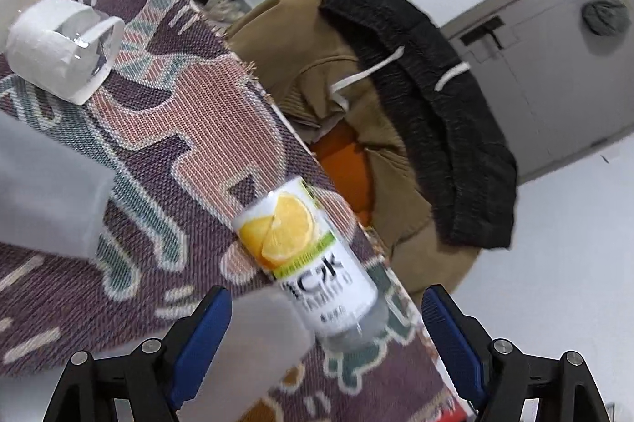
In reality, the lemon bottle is 5.4cm wide.
